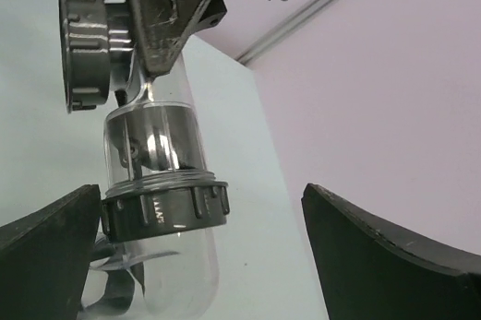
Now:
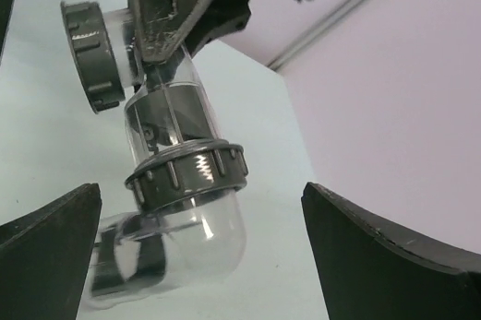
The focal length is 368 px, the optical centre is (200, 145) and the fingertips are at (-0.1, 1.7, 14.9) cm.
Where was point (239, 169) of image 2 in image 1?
[220, 208]
